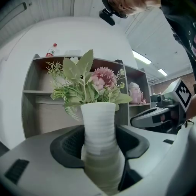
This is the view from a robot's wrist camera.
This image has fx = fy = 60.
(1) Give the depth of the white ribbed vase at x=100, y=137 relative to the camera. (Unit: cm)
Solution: ~6.5 cm
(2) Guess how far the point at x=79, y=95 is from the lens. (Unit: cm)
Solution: ~9.7 cm
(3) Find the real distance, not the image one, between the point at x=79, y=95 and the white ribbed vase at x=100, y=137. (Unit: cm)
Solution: ~7.2 cm
